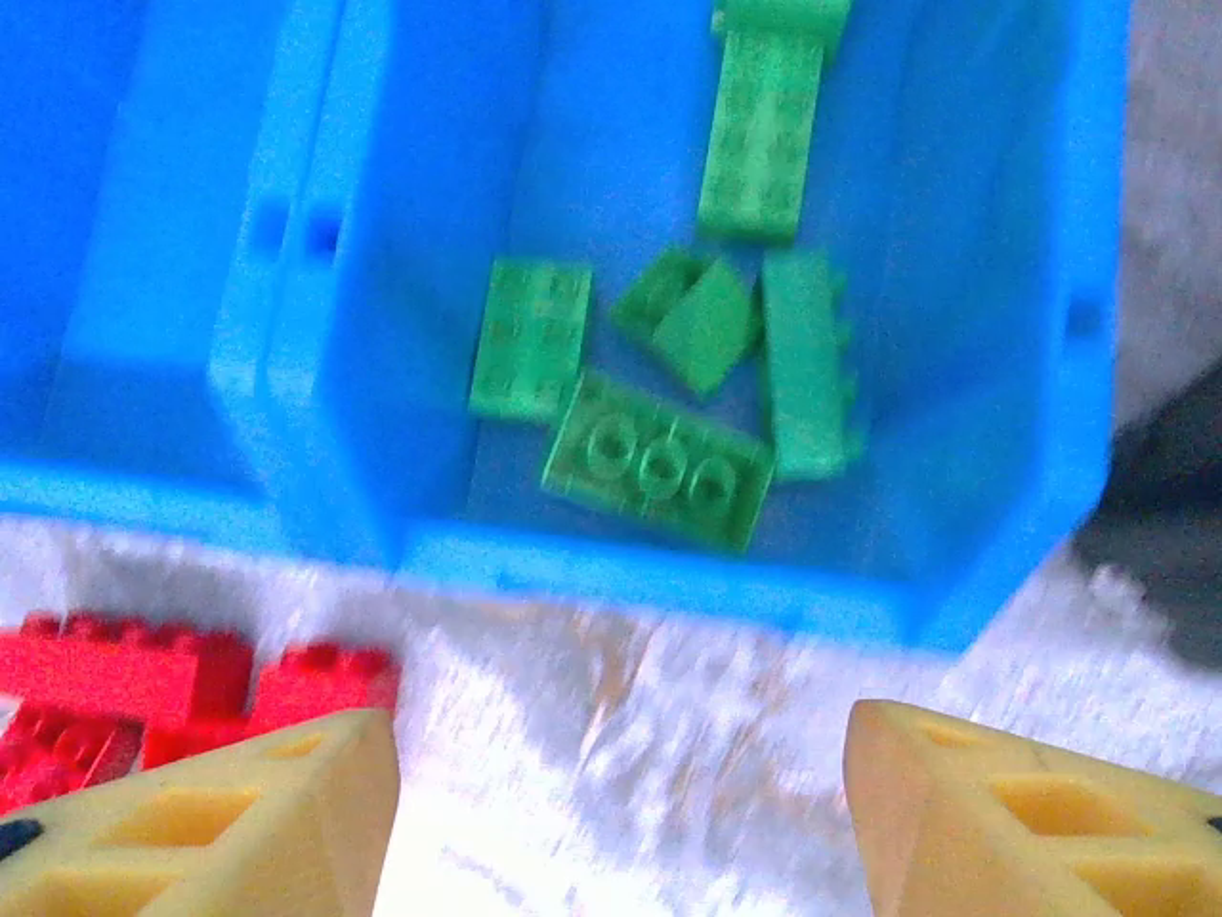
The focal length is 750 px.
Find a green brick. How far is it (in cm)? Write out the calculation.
Position in the image: (812, 392)
Endpoints: (791, 252), (821, 479)
Span in the image = sqrt((821 - 791)^2 + (479 - 252)^2) = 229 px
True span: about 6.5 cm
Depth = focal length * true span / span in the image = 750 * 6.5 / 229 = 21.3 cm
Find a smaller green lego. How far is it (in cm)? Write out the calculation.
Position in the image: (527, 362)
Endpoints: (519, 419), (543, 263)
Span in the image = sqrt((543 - 519)^2 + (419 - 263)^2) = 158 px
True span: about 4.9 cm
Depth = focal length * true span / span in the image = 750 * 4.9 / 158 = 23.3 cm
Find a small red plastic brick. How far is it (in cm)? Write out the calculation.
Position in the image: (90, 667)
Endpoints: (118, 716), (130, 620)
Span in the image = sqrt((130 - 118)^2 + (716 - 620)^2) = 97 px
True span: about 2.9 cm
Depth = focal length * true span / span in the image = 750 * 2.9 / 97 = 22.4 cm
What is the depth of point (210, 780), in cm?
7.1
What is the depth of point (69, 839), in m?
0.062
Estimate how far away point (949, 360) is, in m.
0.172
